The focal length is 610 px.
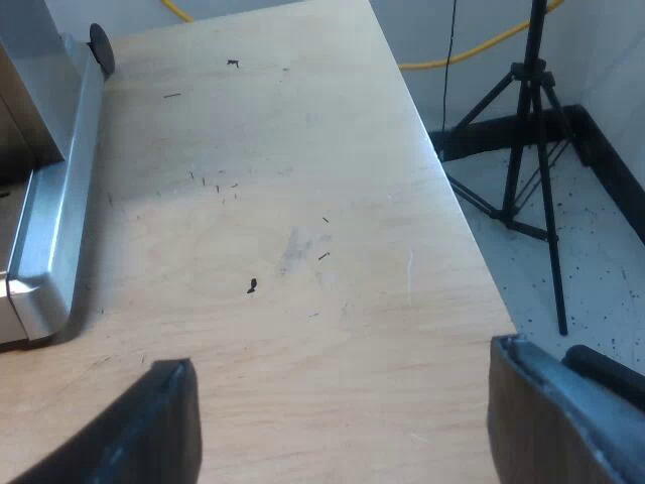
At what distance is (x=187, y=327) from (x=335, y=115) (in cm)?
24.8

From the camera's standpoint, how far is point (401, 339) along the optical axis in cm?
39.5

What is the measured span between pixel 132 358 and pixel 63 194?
133 millimetres

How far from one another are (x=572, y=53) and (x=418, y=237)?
118.5 cm

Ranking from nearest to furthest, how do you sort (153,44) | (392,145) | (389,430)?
(389,430) → (392,145) → (153,44)

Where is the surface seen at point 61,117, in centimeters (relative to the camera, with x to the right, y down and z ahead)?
(-20.8, -10.5, 47.9)

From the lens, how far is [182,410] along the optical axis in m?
0.104

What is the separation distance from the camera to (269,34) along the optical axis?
0.669 m

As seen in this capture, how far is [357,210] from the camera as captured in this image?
1.564ft

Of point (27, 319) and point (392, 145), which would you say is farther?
point (392, 145)

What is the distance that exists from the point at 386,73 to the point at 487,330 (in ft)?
1.007

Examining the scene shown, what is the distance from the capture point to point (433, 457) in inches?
13.45

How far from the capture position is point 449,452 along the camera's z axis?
13.50 inches

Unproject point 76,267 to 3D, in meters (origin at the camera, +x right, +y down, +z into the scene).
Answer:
(-0.178, 0.010, 0.432)

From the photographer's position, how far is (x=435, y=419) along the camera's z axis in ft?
1.169

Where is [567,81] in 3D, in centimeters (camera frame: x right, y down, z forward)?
(56.6, -41.2, 148.7)

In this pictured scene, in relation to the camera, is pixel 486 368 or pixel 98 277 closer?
pixel 486 368

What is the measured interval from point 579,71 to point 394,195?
3.898 ft

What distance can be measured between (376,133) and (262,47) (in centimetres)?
19.5

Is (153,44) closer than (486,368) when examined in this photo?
No

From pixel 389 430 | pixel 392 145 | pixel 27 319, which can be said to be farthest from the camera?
pixel 392 145

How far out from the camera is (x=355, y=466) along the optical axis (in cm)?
34.3

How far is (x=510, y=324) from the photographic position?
0.394 metres
